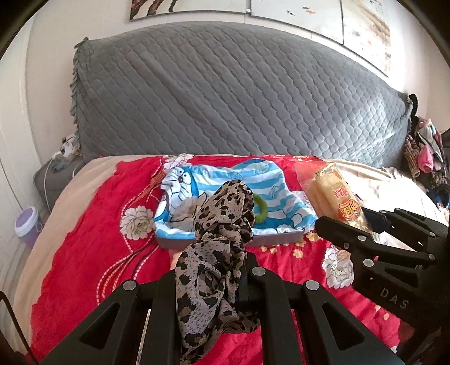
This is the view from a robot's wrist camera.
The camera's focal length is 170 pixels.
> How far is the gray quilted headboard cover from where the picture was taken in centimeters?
56.4 cm
